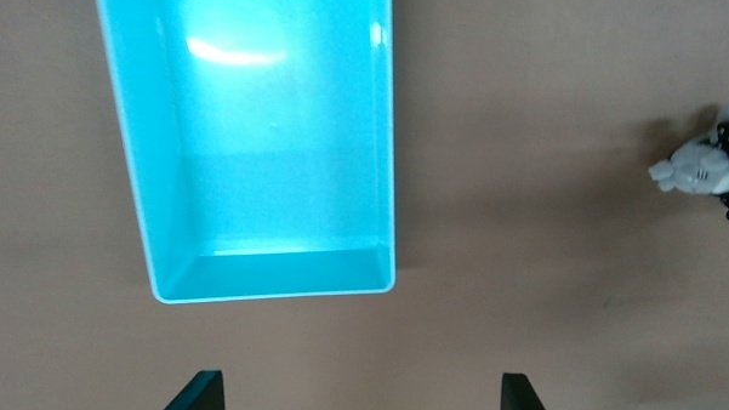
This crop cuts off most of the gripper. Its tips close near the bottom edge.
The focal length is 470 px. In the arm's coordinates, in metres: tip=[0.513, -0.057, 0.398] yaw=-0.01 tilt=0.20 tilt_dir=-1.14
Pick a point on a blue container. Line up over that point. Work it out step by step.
Blue container: pixel (249, 47)
Where the gripper would land: (353, 184)
Offset right in the image ≈ -0.104 m
Offset up in the image ≈ 0.152 m
Image right, in the arm's axes = (cos(yaw), sin(yaw)) = (cos(-0.01), sin(-0.01)) = (1.000, -0.010)
Image up, in the arm's axes = (-sin(yaw), cos(yaw)) = (0.010, 1.000)
Move = offset right × image right + offset up × image up = -0.104 × (1.000, -0.010) + 0.152 × (0.010, 1.000) = (-0.102, 0.153) m
Target = tip + move = (0.513, -0.057) + (-0.102, 0.153) = (0.411, 0.096) m
Distance to move = √((-0.102)² + 0.153²) = 0.184 m
Lined up before the move (within 0.02 m)? 0.184 ≥ 0.02, so no
